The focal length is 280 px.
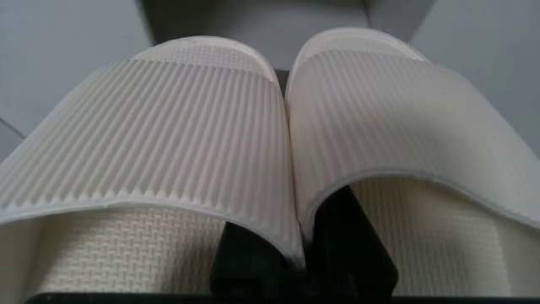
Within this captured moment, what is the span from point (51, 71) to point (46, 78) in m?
0.020

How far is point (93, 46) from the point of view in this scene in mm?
282

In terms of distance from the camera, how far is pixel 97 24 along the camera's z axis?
25.9 centimetres

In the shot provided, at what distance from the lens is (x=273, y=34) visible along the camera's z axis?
40.1cm

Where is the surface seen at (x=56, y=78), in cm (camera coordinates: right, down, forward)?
(-25.2, -8.6, 32.4)

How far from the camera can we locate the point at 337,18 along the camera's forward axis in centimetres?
42.3

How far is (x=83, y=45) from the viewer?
0.281m

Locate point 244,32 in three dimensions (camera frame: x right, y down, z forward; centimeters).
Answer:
(-3.6, -17.2, 39.9)

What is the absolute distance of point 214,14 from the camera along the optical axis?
421 mm

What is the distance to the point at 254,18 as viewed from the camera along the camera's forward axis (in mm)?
415

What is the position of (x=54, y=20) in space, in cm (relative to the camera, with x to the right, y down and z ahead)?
(-20.4, -12.3, 25.9)

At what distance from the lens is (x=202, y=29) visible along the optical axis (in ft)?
1.329

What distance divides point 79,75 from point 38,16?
0.241ft

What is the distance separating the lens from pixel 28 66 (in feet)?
1.022
